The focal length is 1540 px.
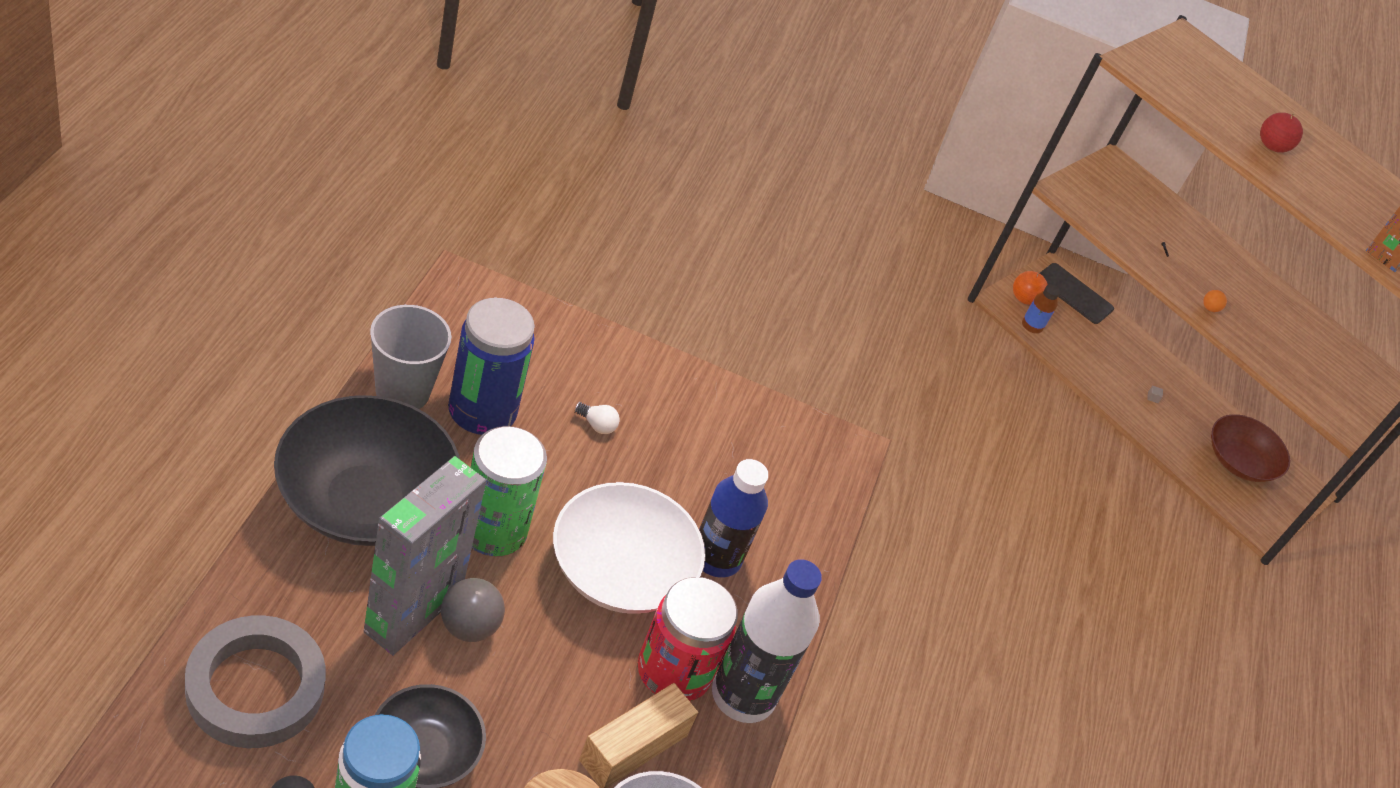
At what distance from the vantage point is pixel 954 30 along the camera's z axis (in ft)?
12.228

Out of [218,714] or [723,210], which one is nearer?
[218,714]

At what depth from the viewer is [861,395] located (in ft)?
9.356

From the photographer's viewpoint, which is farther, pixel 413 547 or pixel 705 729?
pixel 705 729

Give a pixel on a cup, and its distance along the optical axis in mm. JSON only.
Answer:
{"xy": [412, 344], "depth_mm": 1555}

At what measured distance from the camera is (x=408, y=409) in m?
1.492

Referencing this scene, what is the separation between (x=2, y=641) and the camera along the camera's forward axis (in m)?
2.148

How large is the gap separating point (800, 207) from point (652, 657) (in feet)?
6.259

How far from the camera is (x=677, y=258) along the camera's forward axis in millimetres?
2975

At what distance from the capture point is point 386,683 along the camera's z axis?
4.424ft

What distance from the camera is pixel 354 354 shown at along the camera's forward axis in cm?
263.1

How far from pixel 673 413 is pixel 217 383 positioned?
117.3cm

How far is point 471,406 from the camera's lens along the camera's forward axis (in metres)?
1.516

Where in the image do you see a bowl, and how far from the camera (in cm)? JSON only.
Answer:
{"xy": [626, 546], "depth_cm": 150.0}

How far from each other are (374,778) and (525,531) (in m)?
0.350

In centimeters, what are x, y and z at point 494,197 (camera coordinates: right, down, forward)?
(-39.5, -37.7, 296.6)

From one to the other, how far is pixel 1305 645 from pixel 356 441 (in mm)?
1891

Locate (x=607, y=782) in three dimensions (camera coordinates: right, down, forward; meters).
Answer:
(-0.079, 0.332, 1.321)

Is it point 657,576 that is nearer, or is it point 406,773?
point 406,773
